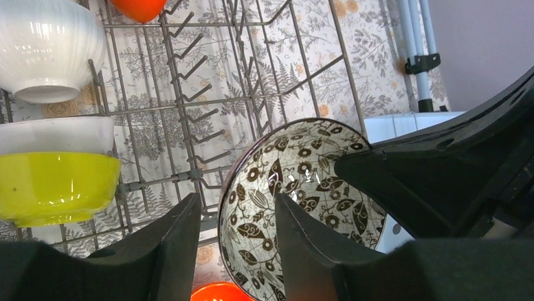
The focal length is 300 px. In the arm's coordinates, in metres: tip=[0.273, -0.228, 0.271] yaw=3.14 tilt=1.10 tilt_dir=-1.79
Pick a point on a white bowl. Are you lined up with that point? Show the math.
White bowl: at (81, 134)
Where the gripper would land if it went straight down: (164, 205)
Gap right in the image ~ -0.090 m
Gap up in the image ~ 0.057 m
Image right, in the arm's axes = (cos(yaw), sin(yaw)) = (cos(3.14), sin(3.14)) = (-1.000, 0.002)
Image up, in the arm's axes = (-sin(yaw), cos(yaw)) = (-0.002, -1.000)
Move = gap right * image right + gap up * image up = -0.090 * (-1.000, 0.002) + 0.057 * (-0.002, -1.000) = (0.090, -0.057) m
Goal = tip + move = (0.273, -0.228) + (0.090, -0.057) = (0.363, -0.285) m
Distance to move = sqrt(0.090**2 + (-0.057)**2) = 0.107 m
Lined up (within 0.02 m)? 0.107 >= 0.02, so no
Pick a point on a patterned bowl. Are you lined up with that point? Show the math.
Patterned bowl: at (286, 165)
Where the gripper would land if it went straight down: (164, 205)
Gap right in the image ~ 0.051 m
Gap up in the image ~ 0.024 m
Image right, in the arm's axes = (cos(yaw), sin(yaw)) = (cos(3.14), sin(3.14)) = (-1.000, 0.002)
Image up, in the arm's axes = (-sin(yaw), cos(yaw)) = (-0.002, -1.000)
Move = gap right * image right + gap up * image up = 0.051 * (-1.000, 0.002) + 0.024 * (-0.002, -1.000) = (-0.051, -0.024) m
Goal = tip + move = (0.273, -0.228) + (-0.051, -0.024) = (0.222, -0.252) m
Distance to move = sqrt((-0.051)**2 + (-0.024)**2) = 0.056 m
Lined up (within 0.02 m)? 0.056 >= 0.02, so no
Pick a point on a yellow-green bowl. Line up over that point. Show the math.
Yellow-green bowl: at (45, 189)
Where the gripper would land if it went straight down: (164, 205)
Gap right in the image ~ -0.110 m
Gap up in the image ~ 0.008 m
Image right, in the arm's axes = (cos(yaw), sin(yaw)) = (cos(3.14), sin(3.14)) = (-1.000, 0.002)
Image up, in the arm's axes = (-sin(yaw), cos(yaw)) = (-0.002, -1.000)
Move = gap right * image right + gap up * image up = -0.110 * (-1.000, 0.002) + 0.008 * (-0.002, -1.000) = (0.110, -0.008) m
Goal = tip + move = (0.273, -0.228) + (0.110, -0.008) = (0.383, -0.236) m
Distance to move = sqrt(0.110**2 + (-0.008)**2) = 0.110 m
Lined up before the move (within 0.02 m)? 0.110 >= 0.02, so no
